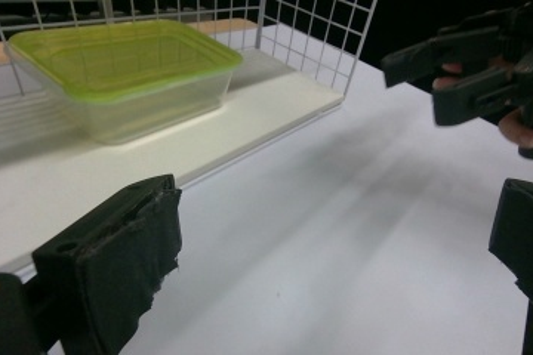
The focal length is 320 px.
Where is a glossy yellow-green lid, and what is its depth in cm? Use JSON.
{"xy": [125, 56], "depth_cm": 30.9}
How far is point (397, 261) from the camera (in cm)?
24.4
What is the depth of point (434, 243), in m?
0.267
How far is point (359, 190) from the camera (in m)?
0.297
